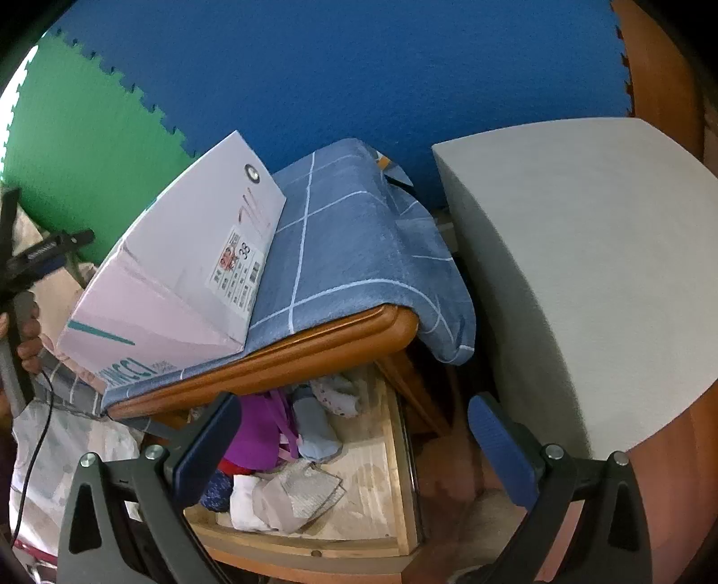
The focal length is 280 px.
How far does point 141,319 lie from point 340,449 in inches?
11.53

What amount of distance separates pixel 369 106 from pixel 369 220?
0.322 meters

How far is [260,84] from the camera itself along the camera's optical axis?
1.096 feet

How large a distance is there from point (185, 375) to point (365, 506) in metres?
0.262

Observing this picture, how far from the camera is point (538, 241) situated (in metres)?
0.173

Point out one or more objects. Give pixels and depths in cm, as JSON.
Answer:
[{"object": "grey block", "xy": [584, 279], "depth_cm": 13.9}, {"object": "blue checked cloth", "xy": [359, 252], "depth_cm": 19.5}, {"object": "box", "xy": [180, 288], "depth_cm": 14.9}, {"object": "open wooden drawer", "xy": [391, 449], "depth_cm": 25.5}]

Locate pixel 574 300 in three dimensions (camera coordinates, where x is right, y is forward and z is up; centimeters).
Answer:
(14.2, 13.6, 0.6)

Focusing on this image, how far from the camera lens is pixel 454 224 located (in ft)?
1.374

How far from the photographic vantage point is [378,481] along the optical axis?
11.78 inches

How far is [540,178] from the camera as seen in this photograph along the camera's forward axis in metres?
0.207

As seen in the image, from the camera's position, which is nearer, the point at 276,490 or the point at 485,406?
the point at 485,406

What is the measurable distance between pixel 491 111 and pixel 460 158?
0.235m

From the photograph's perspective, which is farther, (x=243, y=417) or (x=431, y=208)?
(x=431, y=208)

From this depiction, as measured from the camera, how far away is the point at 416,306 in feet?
0.573

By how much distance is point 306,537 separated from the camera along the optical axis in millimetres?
279

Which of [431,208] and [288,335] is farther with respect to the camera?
[431,208]

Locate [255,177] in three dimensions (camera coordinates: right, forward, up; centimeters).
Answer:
(-11.0, 26.8, 14.8)

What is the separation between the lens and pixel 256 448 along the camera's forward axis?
1.087 ft
